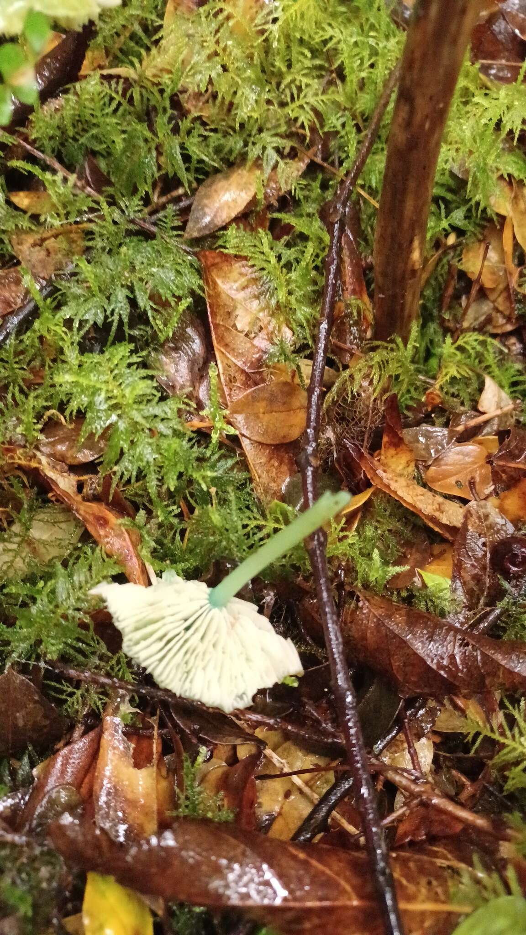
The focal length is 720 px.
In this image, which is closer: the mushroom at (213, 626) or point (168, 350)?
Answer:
The mushroom at (213, 626).
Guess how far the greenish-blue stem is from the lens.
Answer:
Approximately 12.2 cm.
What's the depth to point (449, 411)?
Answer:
Approximately 19.9 cm.
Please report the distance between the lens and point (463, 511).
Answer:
Approximately 17.8 cm.
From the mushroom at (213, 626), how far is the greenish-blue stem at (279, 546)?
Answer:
Approximately 2.4 cm.
